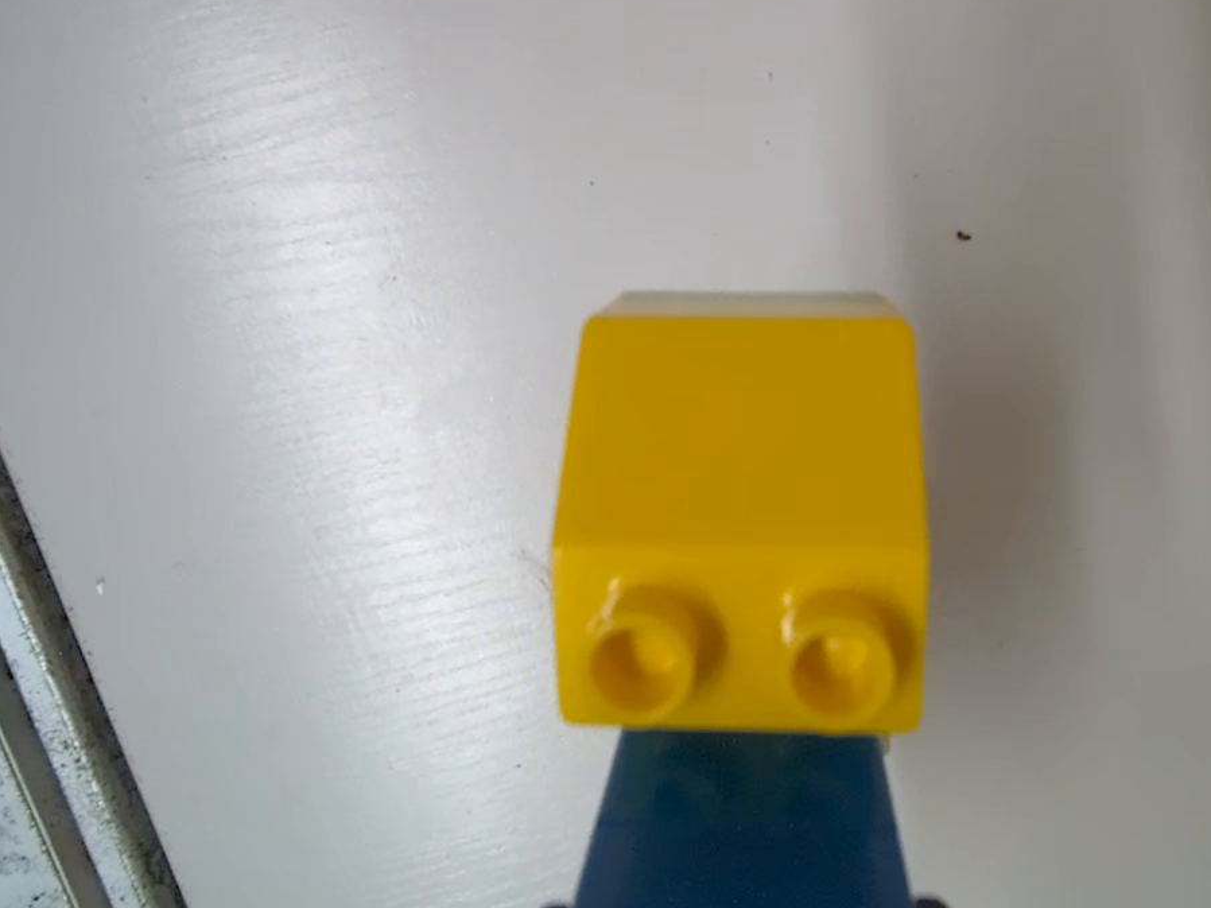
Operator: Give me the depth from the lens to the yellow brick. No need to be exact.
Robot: approximately 3 inches
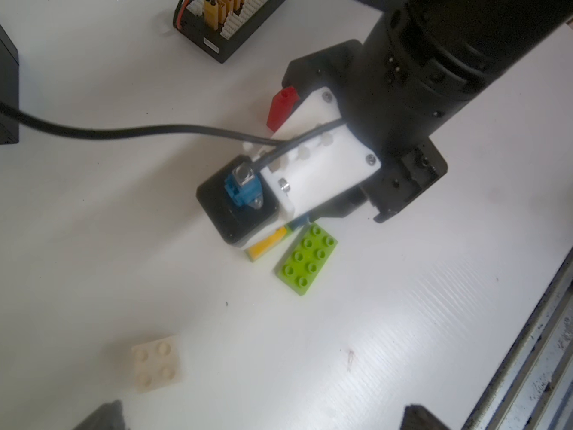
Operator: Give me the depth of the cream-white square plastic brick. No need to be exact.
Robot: approximately 8 inches
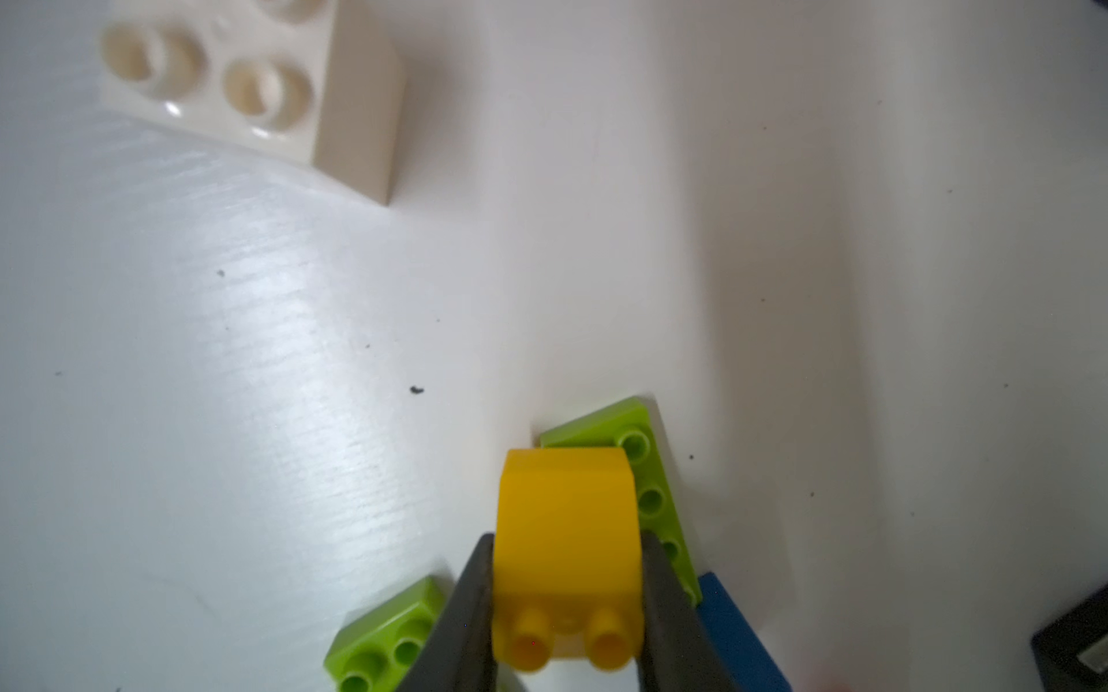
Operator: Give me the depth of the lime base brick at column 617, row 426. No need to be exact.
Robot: approximately 4 inches
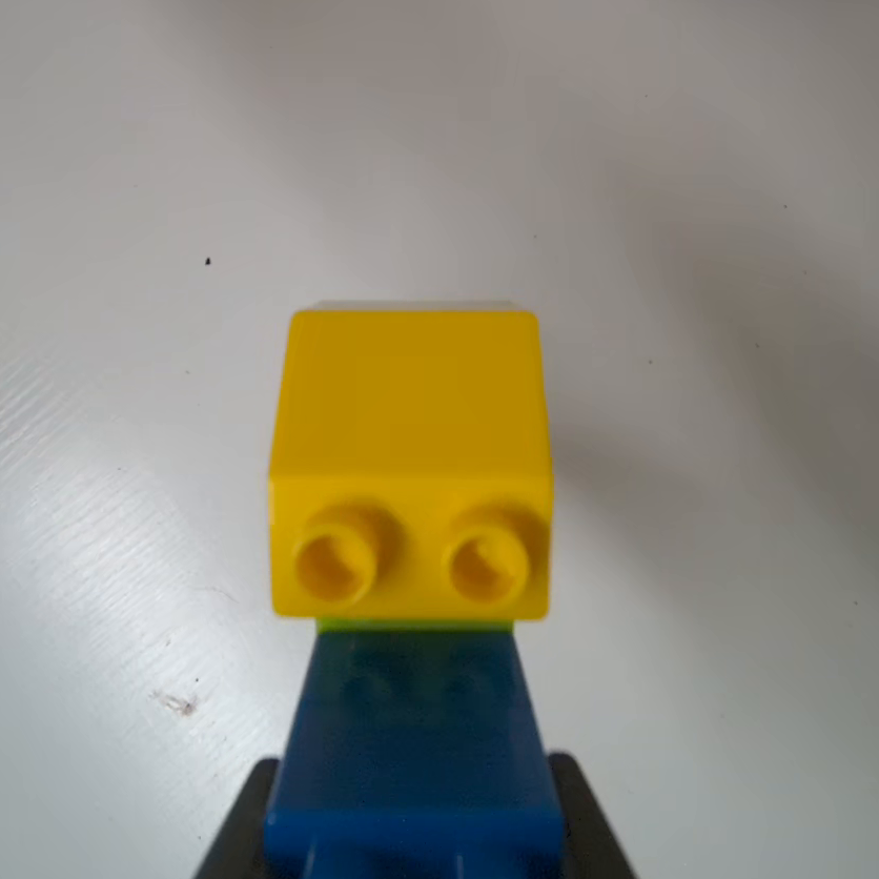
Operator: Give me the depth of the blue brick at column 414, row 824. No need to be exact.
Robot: approximately 3 inches
